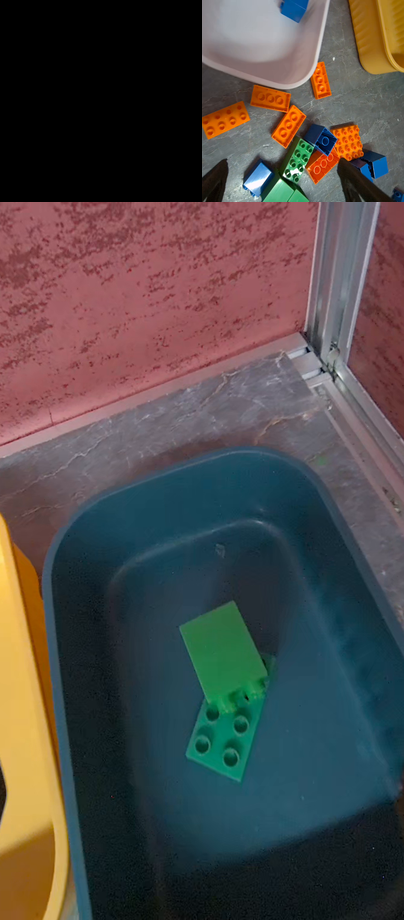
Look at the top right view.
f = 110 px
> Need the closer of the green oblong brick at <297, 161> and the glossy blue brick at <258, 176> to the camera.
The glossy blue brick is closest.
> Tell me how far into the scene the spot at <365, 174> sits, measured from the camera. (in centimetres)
About 24.0 cm.
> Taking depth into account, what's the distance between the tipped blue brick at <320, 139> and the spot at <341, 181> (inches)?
The distance is about 3.8 in.
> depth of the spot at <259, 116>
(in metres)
It's about 0.186 m away.
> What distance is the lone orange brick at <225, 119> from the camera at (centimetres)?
15.3 cm or so.
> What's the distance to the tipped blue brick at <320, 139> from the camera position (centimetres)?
About 19.2 cm.
